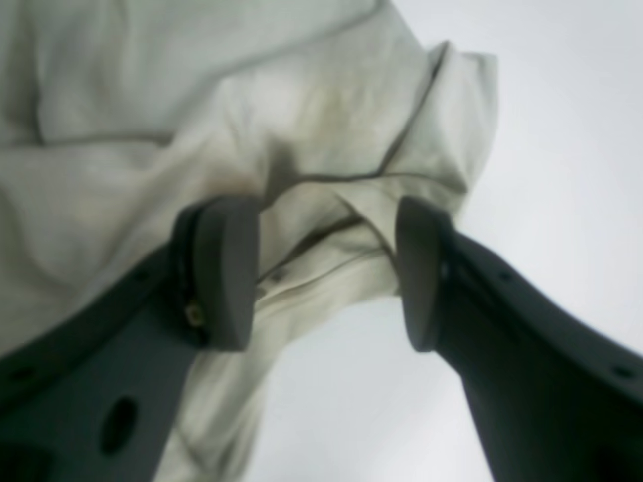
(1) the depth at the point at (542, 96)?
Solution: 27.2 centimeters.
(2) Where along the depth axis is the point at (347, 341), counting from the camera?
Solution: Around 21.5 centimeters.
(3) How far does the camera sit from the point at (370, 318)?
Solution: I'd estimate 21.9 centimeters.
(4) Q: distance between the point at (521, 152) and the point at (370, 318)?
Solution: Straight line: 16.4 centimeters.
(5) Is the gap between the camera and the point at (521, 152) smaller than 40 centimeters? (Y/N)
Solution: Y.
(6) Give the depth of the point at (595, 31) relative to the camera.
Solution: The point at (595, 31) sits about 29.4 centimeters away.
